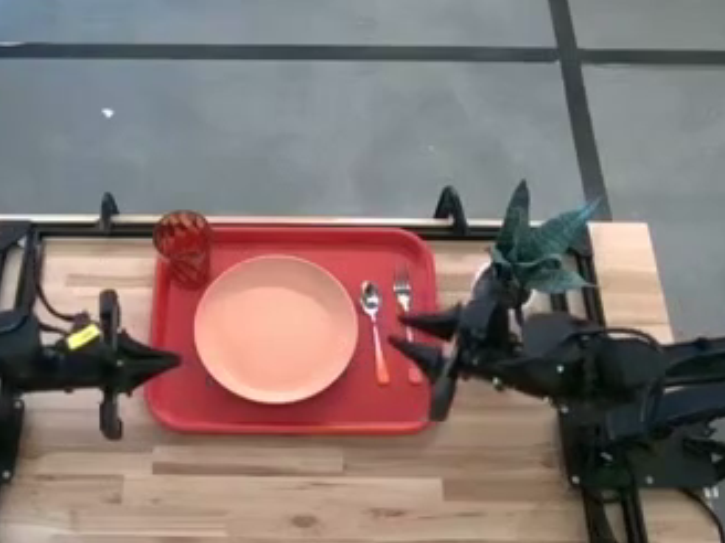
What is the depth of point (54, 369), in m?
0.829
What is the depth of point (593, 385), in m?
0.753
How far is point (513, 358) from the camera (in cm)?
78.8
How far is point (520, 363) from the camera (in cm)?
78.5
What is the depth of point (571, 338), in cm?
71.1
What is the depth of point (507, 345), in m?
0.797
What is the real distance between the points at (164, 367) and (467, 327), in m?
0.359
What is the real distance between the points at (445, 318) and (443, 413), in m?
0.119
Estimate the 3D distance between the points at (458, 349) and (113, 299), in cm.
41.7
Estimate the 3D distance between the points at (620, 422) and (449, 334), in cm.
25.9
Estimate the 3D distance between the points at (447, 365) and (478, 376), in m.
0.038
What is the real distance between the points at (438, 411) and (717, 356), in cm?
29.1
